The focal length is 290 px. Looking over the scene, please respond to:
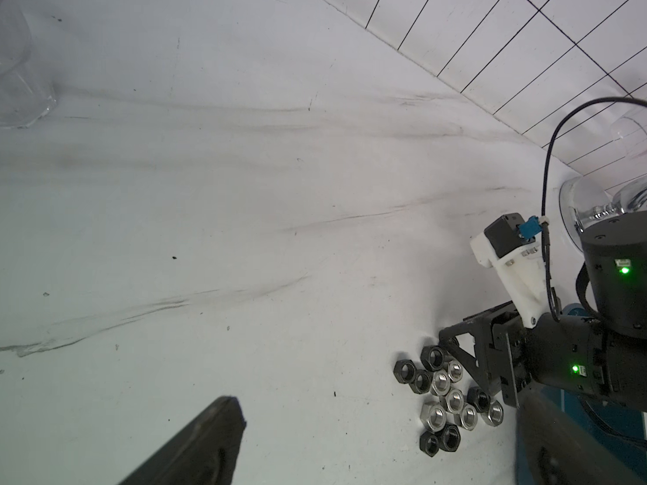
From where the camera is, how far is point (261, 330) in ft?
0.894

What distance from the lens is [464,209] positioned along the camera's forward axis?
0.393 m

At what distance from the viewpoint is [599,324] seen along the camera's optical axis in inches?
7.32

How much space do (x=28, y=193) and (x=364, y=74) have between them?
352 millimetres

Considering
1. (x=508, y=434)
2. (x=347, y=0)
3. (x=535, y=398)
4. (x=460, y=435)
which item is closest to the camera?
(x=535, y=398)

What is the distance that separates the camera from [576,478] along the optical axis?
0.057m

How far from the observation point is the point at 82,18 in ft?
0.958

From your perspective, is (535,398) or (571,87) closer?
(535,398)

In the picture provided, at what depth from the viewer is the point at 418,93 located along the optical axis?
41.8 centimetres

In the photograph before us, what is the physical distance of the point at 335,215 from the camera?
32.4 cm

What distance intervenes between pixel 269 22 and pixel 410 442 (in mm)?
466

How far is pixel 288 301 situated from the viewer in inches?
11.24

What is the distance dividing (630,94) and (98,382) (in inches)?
28.10

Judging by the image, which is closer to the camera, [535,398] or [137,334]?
[535,398]

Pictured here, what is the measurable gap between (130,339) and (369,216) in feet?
0.780

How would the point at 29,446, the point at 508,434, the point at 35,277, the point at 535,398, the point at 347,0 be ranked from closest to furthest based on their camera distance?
the point at 535,398
the point at 29,446
the point at 35,277
the point at 508,434
the point at 347,0

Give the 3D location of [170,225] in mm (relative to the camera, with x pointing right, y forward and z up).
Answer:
(-126, 272, 14)

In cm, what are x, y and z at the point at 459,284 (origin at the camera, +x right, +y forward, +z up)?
(17.6, 35.6, -5.1)

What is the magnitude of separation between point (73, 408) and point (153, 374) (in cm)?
4.4

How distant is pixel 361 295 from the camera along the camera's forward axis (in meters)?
0.310

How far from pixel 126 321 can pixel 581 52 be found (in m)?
0.607

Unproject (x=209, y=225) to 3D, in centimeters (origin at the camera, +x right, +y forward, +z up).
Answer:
(-9.9, 28.1, 1.4)

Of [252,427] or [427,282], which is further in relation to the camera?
[427,282]
